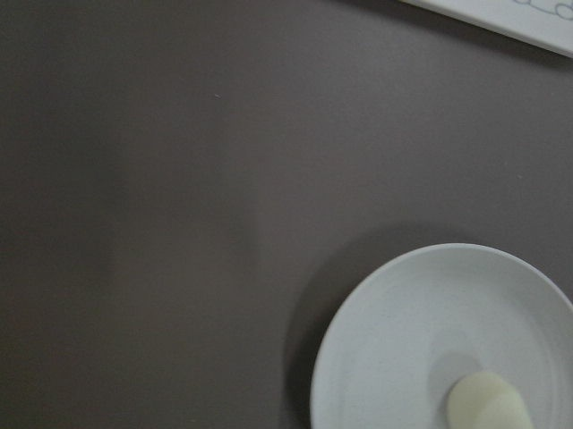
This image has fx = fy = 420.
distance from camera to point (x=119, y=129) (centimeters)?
25.8 cm
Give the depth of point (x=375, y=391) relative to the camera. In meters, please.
0.267 m
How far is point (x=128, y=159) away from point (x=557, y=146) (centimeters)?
30.9 cm
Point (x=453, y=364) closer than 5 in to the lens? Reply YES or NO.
NO
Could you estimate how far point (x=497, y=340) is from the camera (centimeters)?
28.5 cm
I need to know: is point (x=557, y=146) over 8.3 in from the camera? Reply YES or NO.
YES
